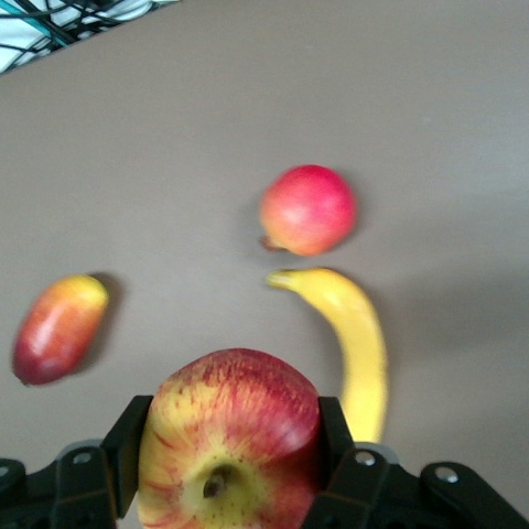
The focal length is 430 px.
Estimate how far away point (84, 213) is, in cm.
43.6
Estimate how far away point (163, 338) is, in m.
0.427
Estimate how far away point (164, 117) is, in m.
0.422
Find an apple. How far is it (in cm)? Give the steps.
Location: (227, 435)
Edges: (141, 438), (319, 438)
Apparent size = 319 - 141 = 178 px
Real size ~ 5.7 cm
Distance from the camera = focal length * real size / apparent size = 430 * 5.7 / 178 = 13.8 cm
